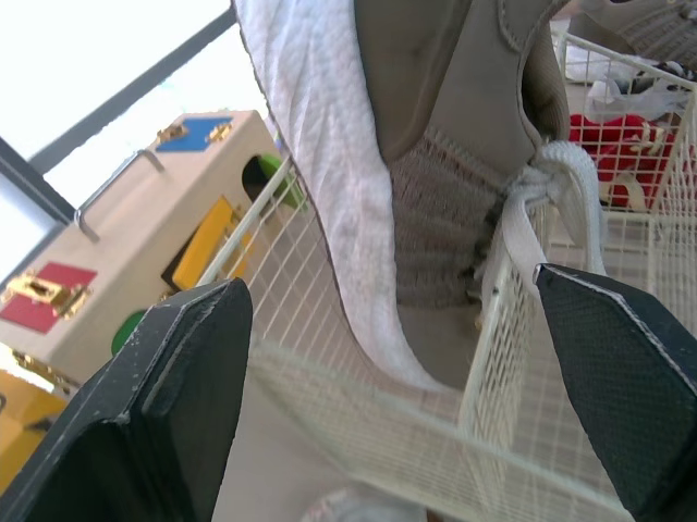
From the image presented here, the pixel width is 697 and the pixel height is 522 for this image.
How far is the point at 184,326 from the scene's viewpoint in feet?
0.228

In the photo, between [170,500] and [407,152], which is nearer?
[170,500]

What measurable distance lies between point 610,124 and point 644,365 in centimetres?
41.0

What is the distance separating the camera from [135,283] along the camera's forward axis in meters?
0.367

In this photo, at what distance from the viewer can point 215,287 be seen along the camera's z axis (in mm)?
84

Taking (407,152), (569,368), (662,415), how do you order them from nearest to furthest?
(662,415)
(569,368)
(407,152)

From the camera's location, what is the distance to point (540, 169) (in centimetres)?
15.8

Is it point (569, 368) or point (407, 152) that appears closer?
point (569, 368)

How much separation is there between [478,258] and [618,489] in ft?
0.327

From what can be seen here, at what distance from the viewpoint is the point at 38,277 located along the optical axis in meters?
0.394

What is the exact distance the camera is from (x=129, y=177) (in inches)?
18.09

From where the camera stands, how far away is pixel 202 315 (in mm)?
73

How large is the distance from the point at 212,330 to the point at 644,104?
19.09 inches

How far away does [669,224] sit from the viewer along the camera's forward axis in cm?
36.7

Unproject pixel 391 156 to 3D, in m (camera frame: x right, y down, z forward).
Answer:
(0.012, -0.032, 0.132)

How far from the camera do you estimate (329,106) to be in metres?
0.133

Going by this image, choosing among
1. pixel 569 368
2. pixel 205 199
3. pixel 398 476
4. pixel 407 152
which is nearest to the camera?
pixel 569 368

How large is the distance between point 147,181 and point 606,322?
0.452 metres

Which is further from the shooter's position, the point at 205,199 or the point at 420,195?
the point at 205,199

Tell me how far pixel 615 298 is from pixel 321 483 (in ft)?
1.017

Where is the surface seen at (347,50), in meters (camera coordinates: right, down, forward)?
(-0.001, -0.060, 0.124)

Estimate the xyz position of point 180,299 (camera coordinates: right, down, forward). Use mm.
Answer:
(-31, 7, 78)
